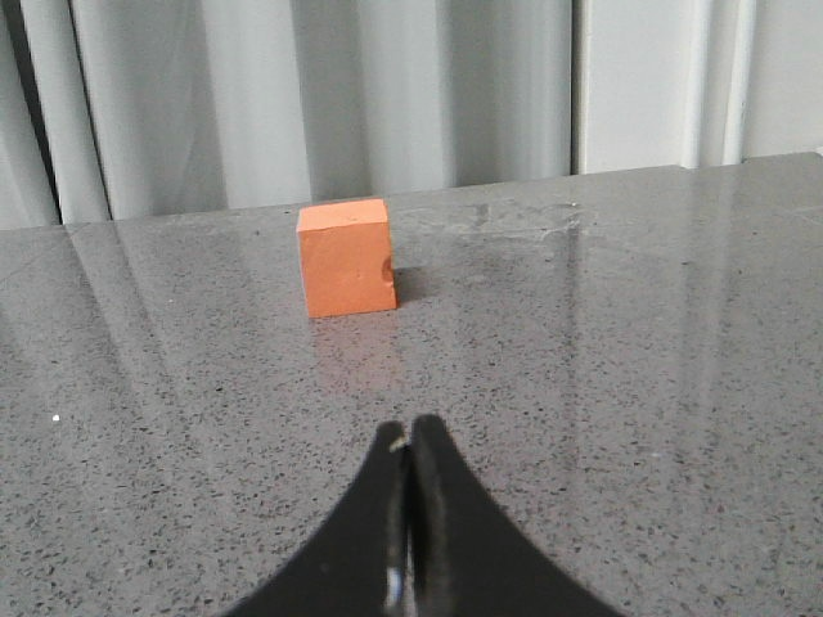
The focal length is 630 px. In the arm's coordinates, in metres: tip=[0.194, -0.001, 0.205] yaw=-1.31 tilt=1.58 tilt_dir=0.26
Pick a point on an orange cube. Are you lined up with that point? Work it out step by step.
Orange cube: pixel (345, 259)
Going straight down, the gripper lands: below the image
Offset right in the image ≈ -0.048 m
Offset up in the image ≈ 0.280 m
Image right, in the arm's axes = (cos(yaw), sin(yaw)) = (cos(-1.31), sin(-1.31)) = (0.258, -0.966)
Image up, in the arm's axes = (-sin(yaw), cos(yaw)) = (0.966, 0.258)
Move = offset right × image right + offset up × image up = -0.048 × (0.258, -0.966) + 0.280 × (0.966, 0.258) = (0.258, 0.119) m
Goal = tip + move = (0.194, -0.001) + (0.258, 0.119) = (0.452, 0.118) m
Distance to move = √(0.258² + 0.119²) = 0.284 m
Lined up (within 0.02 m)? 0.284 ≥ 0.02, so no
